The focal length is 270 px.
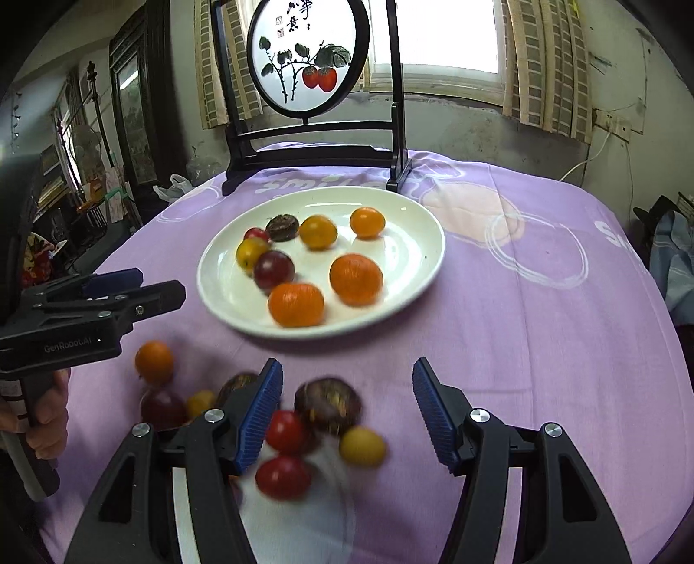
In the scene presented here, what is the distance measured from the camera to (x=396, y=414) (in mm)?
164

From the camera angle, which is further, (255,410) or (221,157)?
(221,157)

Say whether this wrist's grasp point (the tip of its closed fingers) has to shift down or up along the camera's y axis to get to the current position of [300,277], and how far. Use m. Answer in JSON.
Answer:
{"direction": "up", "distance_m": 0.055}

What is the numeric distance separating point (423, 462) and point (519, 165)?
42.25 inches

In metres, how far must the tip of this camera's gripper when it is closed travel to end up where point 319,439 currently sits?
0.065

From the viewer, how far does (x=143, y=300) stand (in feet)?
0.371

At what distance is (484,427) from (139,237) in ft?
1.830

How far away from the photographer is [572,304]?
20.0 centimetres

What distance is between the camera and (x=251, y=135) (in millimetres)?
447

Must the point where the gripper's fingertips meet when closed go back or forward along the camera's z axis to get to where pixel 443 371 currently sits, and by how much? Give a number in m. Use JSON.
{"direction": "forward", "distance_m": 0.053}

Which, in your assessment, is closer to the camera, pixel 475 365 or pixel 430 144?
pixel 475 365

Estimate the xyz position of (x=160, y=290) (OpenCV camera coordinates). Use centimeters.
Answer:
(-10.9, -0.3, 12.7)

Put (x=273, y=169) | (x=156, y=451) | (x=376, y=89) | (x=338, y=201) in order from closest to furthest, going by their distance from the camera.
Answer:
(x=156, y=451) → (x=338, y=201) → (x=273, y=169) → (x=376, y=89)

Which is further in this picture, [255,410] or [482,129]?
[482,129]

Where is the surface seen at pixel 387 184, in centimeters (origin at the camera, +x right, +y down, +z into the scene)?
(5.8, -16.7, 37.5)

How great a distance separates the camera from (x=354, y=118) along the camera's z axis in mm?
906

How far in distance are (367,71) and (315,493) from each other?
1.146m

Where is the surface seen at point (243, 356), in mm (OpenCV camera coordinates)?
(-86, 50, 205)

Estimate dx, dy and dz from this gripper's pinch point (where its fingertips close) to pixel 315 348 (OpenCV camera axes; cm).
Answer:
(-2.7, 0.5, 7.7)

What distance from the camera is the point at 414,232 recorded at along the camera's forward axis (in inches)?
11.12

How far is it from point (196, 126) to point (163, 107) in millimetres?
255

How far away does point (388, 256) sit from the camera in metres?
0.271

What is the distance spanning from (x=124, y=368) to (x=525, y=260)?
44.8 centimetres

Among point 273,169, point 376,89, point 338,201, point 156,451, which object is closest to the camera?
point 156,451

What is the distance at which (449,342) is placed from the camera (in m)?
0.199

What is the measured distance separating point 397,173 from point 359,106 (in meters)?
0.734

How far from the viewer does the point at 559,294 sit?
0.211 meters
